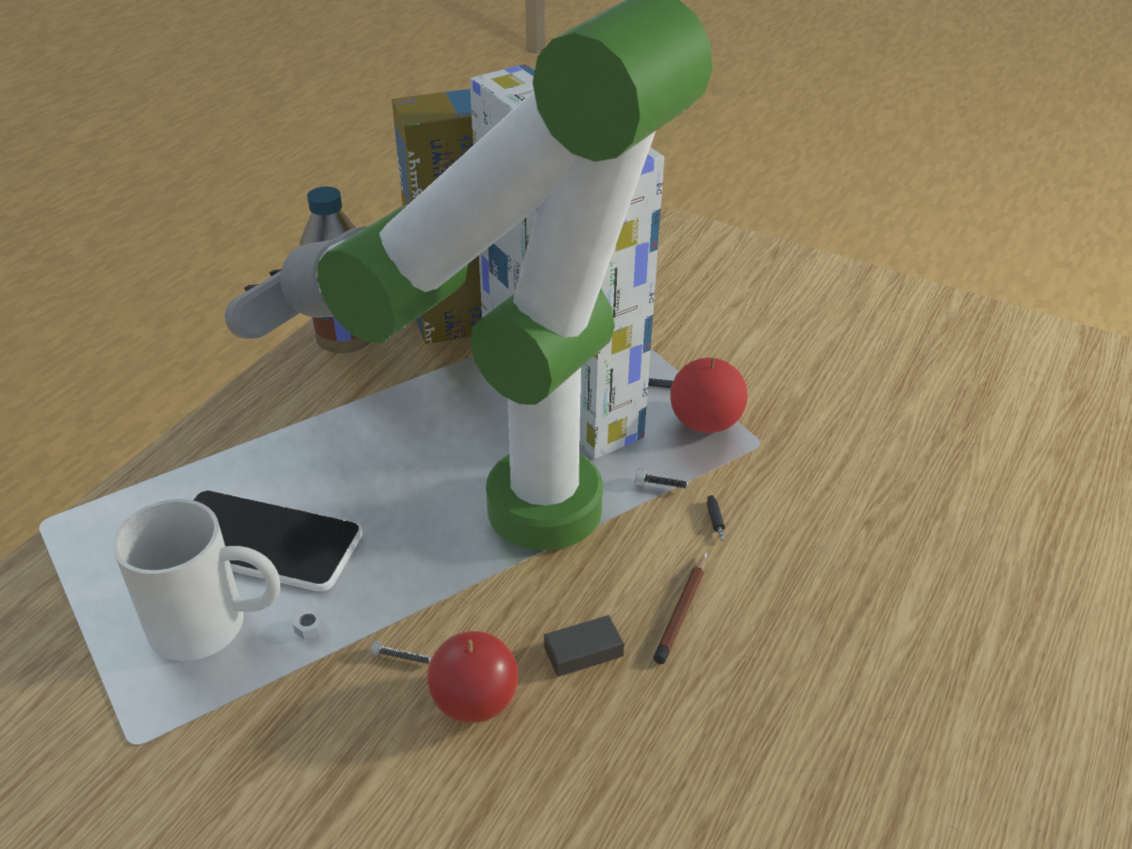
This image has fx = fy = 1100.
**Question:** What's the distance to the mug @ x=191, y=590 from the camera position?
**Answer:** 762 mm

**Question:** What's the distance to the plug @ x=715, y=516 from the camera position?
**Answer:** 908 mm

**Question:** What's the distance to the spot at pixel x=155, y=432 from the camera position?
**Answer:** 2195 mm

